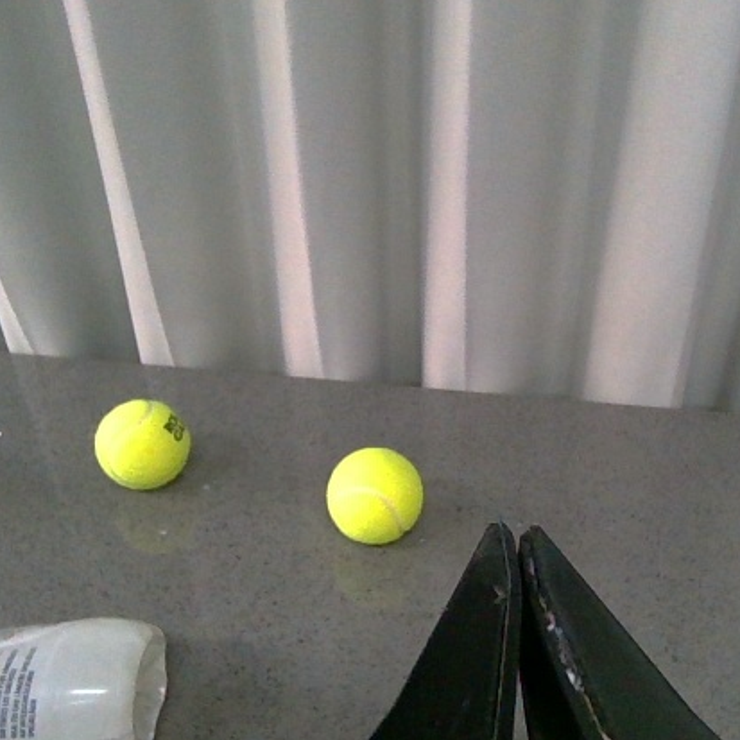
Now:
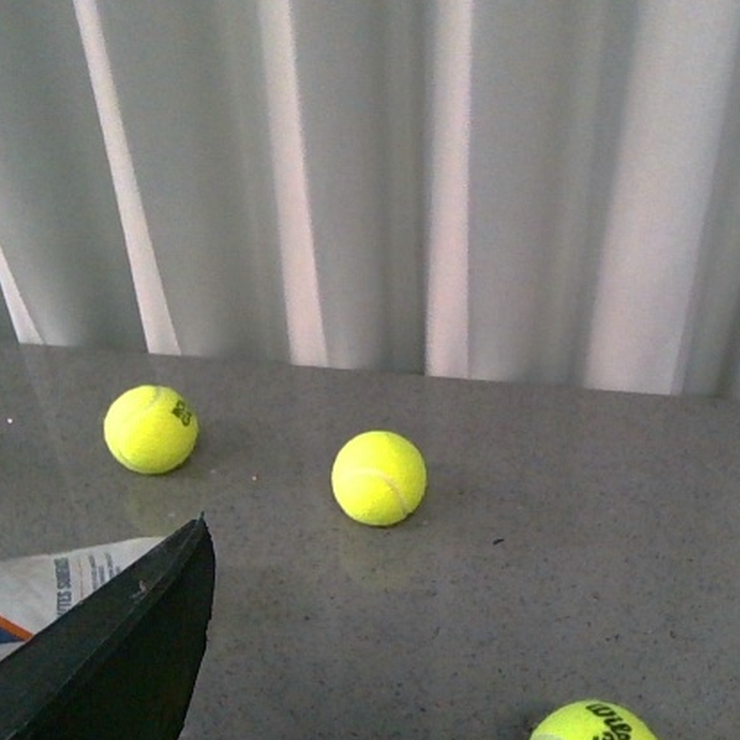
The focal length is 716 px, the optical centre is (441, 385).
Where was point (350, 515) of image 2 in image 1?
[345, 533]
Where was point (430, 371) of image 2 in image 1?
[428, 383]
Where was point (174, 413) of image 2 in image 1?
[166, 428]
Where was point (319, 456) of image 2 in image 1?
[314, 470]
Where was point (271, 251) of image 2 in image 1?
[266, 261]
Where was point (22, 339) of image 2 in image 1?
[12, 349]
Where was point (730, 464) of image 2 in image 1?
[731, 480]
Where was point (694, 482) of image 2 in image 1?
[695, 499]
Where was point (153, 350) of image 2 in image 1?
[146, 360]
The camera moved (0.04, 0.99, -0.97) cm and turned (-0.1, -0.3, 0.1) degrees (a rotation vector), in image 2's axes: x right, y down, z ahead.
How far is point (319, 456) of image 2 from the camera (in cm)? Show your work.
Same point in image 1: (314, 470)
Lens distortion: small
Corrected for the turn = (314, 470) rotated by (0.1, 0.3, -0.1) degrees = (318, 469)
Disparity in y = 469 − 456 = 13 px
Pixels from centre = 469 − 385 = 84 px
Depth = (focal length × move down − pixels from centre × move ahead) / disparity = (716 × 0.99 − 84 × (-0.97)) / 13 = (708.84 − (-81.48)) / 13 = 790.32 / 13 = 60.8 cm
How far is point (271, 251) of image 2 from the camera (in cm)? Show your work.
Same point in image 1: (266, 261)
Lens distortion: small
Corrected for the turn = (266, 261) rotated by (0.1, 0.3, -0.1) degrees = (270, 260)
Disparity in y = 260 − 251 = 9 px, too small to triangulate
Estimated depth ≈ 69.7 cm
